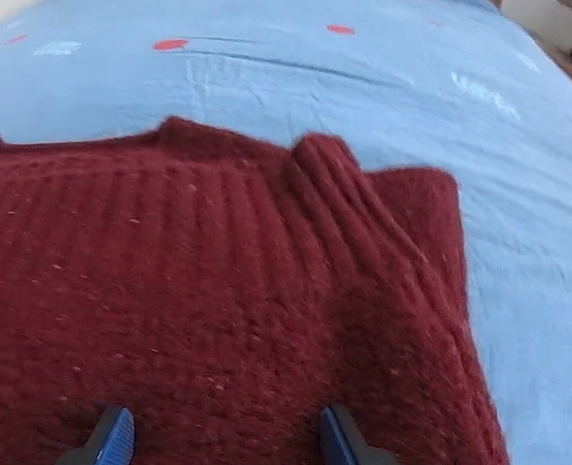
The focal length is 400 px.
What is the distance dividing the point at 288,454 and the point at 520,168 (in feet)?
1.07

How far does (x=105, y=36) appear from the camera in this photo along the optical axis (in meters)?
0.51

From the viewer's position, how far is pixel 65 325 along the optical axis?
130mm

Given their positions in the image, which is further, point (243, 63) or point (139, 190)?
point (243, 63)

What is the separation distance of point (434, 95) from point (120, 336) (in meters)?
0.40

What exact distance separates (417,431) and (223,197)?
128mm

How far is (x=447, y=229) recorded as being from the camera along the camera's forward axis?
0.596ft

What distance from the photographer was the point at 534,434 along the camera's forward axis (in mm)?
147

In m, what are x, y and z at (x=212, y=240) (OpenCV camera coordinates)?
(-0.030, 0.003, 0.164)

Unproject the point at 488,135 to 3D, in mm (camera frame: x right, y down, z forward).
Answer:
(199, -102, 356)

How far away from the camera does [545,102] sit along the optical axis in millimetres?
494

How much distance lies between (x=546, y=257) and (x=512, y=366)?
104mm

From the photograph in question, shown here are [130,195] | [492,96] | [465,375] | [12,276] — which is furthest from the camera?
[492,96]

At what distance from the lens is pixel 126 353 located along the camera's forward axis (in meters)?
0.12

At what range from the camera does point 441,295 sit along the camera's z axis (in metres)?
0.15

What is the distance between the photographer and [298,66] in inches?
16.27

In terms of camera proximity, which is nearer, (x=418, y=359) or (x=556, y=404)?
(x=418, y=359)
